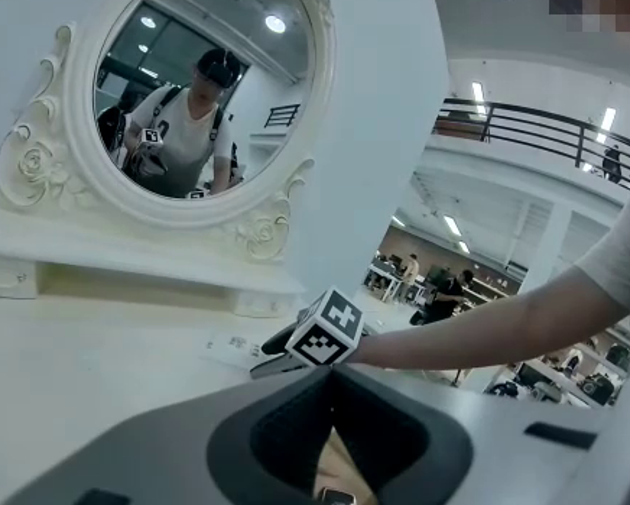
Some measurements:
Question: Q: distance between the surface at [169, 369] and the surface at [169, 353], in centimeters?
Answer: 3.3 cm

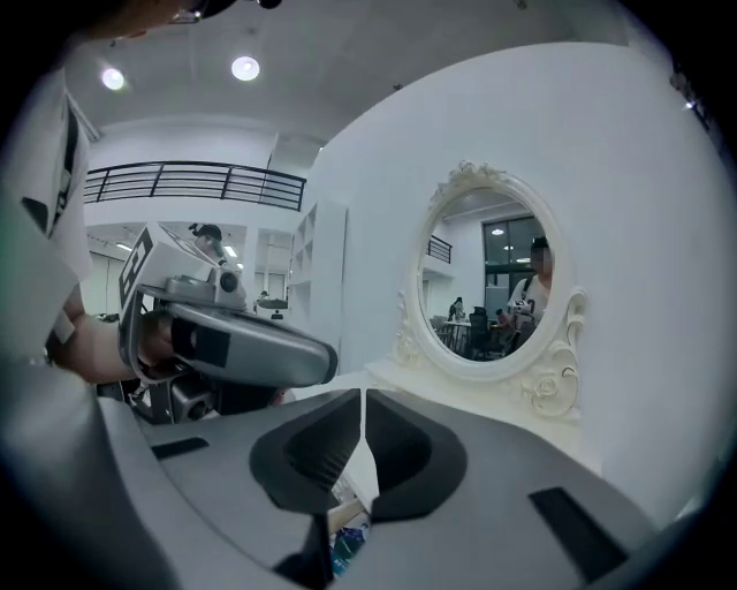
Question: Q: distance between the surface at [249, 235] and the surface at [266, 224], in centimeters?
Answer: 36.4 cm

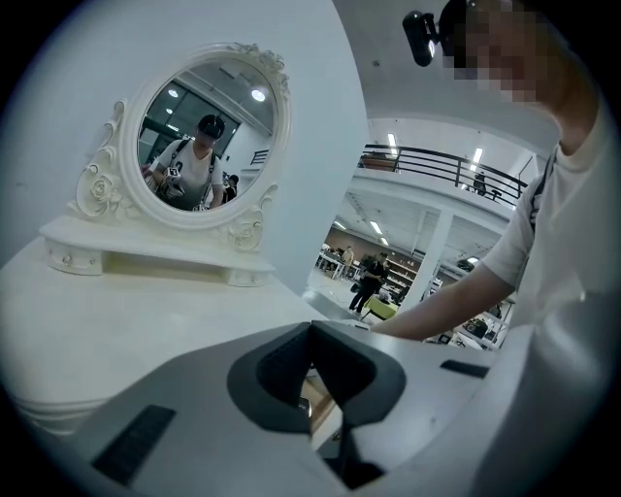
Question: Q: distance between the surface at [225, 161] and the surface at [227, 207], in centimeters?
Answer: 16.3 cm

